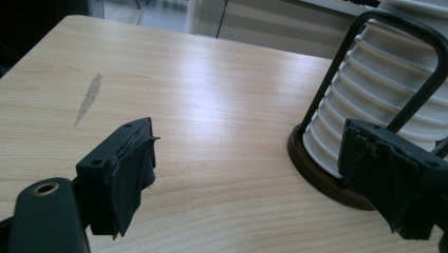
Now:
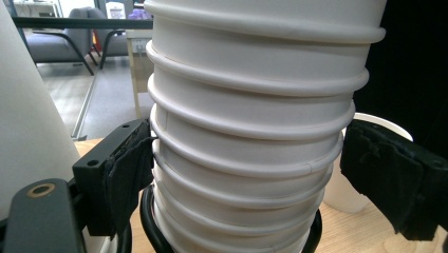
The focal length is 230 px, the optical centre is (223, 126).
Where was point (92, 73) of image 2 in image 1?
[139, 6]
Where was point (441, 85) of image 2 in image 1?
out of view
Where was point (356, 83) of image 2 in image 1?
out of view
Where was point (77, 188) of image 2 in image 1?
on the gripper
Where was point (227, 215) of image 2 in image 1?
out of view
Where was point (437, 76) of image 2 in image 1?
out of view
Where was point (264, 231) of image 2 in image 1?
out of view
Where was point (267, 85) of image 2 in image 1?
out of view
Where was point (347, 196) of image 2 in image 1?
out of view
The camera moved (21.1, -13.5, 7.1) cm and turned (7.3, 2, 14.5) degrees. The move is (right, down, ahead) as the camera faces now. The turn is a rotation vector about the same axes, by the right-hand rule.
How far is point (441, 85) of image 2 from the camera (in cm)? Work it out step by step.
Match in image 1: out of view, so can't triangulate
Depth ≈ 87.9 cm
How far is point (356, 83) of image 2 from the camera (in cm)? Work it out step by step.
Match in image 1: out of view, so can't triangulate
Depth ≈ 6.4 cm
